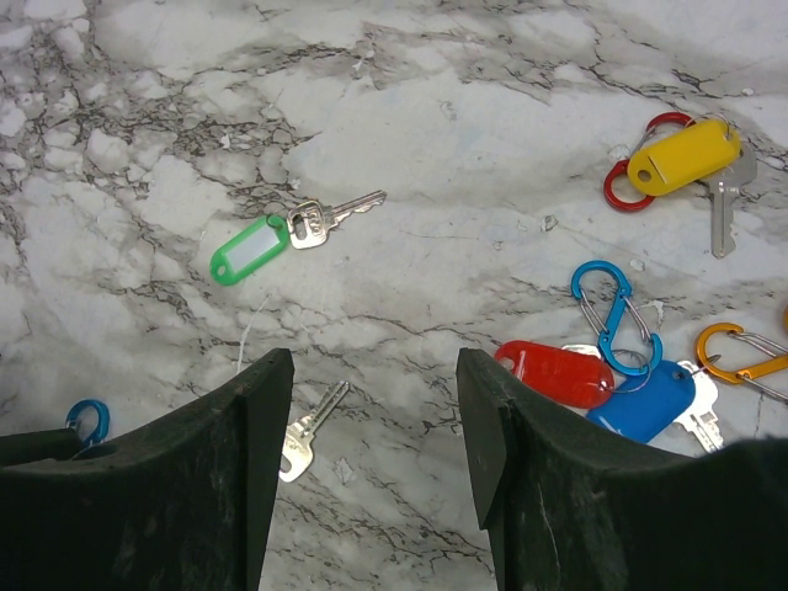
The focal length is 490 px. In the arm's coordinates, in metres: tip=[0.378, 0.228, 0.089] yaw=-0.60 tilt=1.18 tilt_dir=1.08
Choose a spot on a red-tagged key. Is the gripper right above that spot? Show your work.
Red-tagged key: at (573, 378)
Spot straight below the gripper: (419, 383)
Gap right in the picture ~ 0.064 m
Gap up in the picture ~ -0.002 m
Picture right, in the arm's axes = (cos(yaw), sin(yaw)) = (cos(-0.60), sin(-0.60)) = (0.825, -0.565)
Picture up, in the arm's axes = (-sin(yaw), cos(yaw)) = (0.565, 0.825)
Move = gap right * picture right + gap up * picture up = 0.064 * (0.825, -0.565) + (-0.002) * (0.565, 0.825) = (0.052, -0.038) m
Goal = tip + move = (0.378, 0.228) + (0.052, -0.038) = (0.430, 0.190) m
Distance to move = sqrt(0.052**2 + (-0.038)**2) = 0.064 m
Lined up (within 0.02 m)? 0.064 >= 0.02, so no
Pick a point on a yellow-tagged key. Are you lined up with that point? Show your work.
Yellow-tagged key: at (707, 147)
Spot straight below the gripper: (419, 383)
Gap right in the picture ~ 0.128 m
Gap up in the picture ~ 0.091 m
Picture right, in the arm's axes = (cos(yaw), sin(yaw)) = (cos(-0.60), sin(-0.60)) = (0.825, -0.565)
Picture up, in the arm's axes = (-sin(yaw), cos(yaw)) = (0.565, 0.825)
Move = gap right * picture right + gap up * picture up = 0.128 * (0.825, -0.565) + 0.091 * (0.565, 0.825) = (0.157, 0.003) m
Goal = tip + move = (0.378, 0.228) + (0.157, 0.003) = (0.535, 0.231) m
Distance to move = sqrt(0.157**2 + 0.003**2) = 0.157 m
Lined up (within 0.02 m)? 0.157 >= 0.02, so no
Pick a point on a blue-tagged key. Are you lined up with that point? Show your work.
Blue-tagged key: at (647, 403)
Spot straight below the gripper: (419, 383)
Gap right in the picture ~ 0.092 m
Gap up in the picture ~ -0.012 m
Picture right, in the arm's axes = (cos(yaw), sin(yaw)) = (cos(-0.60), sin(-0.60)) = (0.825, -0.565)
Picture up, in the arm's axes = (-sin(yaw), cos(yaw)) = (0.565, 0.825)
Move = gap right * picture right + gap up * picture up = 0.092 * (0.825, -0.565) + (-0.012) * (0.565, 0.825) = (0.069, -0.062) m
Goal = tip + move = (0.378, 0.228) + (0.069, -0.062) = (0.447, 0.166) m
Distance to move = sqrt(0.069**2 + (-0.062)**2) = 0.093 m
Lined up (within 0.02 m)? 0.093 >= 0.02, so no
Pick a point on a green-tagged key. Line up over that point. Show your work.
Green-tagged key: at (266, 237)
Spot straight below the gripper: (419, 383)
Gap right in the picture ~ -0.078 m
Gap up in the picture ~ 0.077 m
Picture right, in the arm's axes = (cos(yaw), sin(yaw)) = (cos(-0.60), sin(-0.60)) = (0.825, -0.565)
Picture up, in the arm's axes = (-sin(yaw), cos(yaw)) = (0.565, 0.825)
Move = gap right * picture right + gap up * picture up = -0.078 * (0.825, -0.565) + 0.077 * (0.565, 0.825) = (-0.021, 0.108) m
Goal = tip + move = (0.378, 0.228) + (-0.021, 0.108) = (0.357, 0.336) m
Distance to move = sqrt((-0.021)**2 + 0.108**2) = 0.110 m
Lined up already (within 0.02 m)? 0.110 >= 0.02, so no
